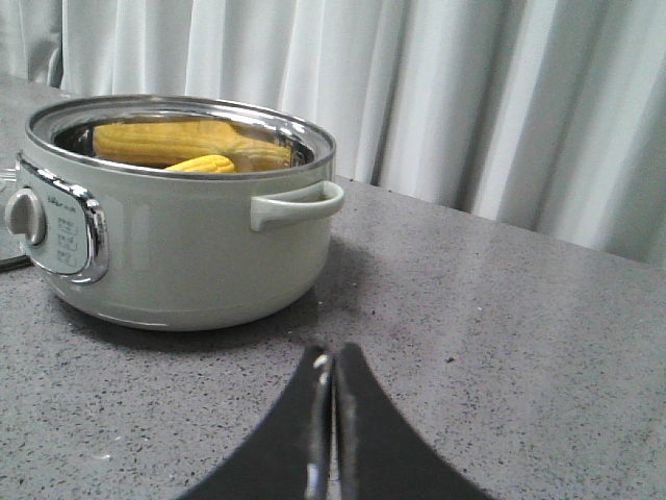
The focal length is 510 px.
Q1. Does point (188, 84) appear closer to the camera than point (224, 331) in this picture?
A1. No

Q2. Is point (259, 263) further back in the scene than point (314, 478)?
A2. Yes

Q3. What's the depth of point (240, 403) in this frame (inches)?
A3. ~13.0 in

